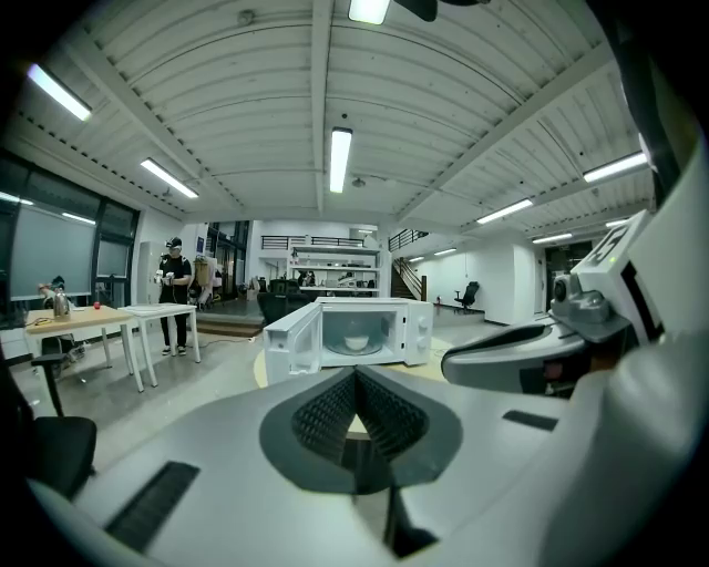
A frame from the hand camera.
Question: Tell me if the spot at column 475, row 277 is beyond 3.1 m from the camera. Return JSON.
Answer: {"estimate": true}

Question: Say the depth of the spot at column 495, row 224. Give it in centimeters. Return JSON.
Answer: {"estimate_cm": 372.0}

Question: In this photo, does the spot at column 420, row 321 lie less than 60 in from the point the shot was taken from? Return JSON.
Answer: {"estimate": true}

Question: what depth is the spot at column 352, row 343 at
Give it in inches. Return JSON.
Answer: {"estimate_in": 26.5}

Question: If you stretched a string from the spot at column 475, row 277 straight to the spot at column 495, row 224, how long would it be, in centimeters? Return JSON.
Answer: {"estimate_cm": 191.1}

